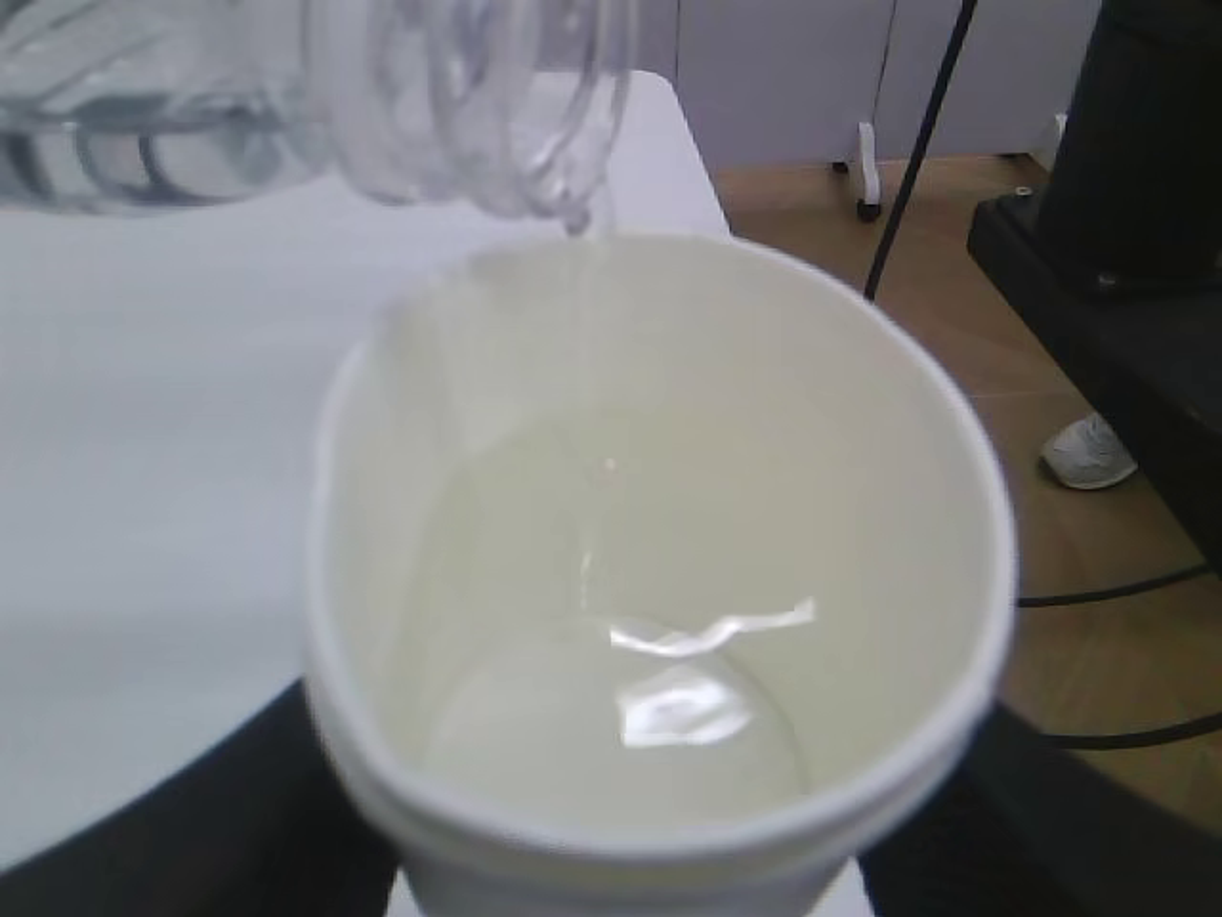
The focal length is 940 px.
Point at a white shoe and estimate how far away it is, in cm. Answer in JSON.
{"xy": [1093, 449], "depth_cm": 143.3}
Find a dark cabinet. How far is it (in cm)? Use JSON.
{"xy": [1146, 211], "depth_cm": 34.3}
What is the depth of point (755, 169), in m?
2.19
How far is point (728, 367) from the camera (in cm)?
11.8
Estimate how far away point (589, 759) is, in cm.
13.3
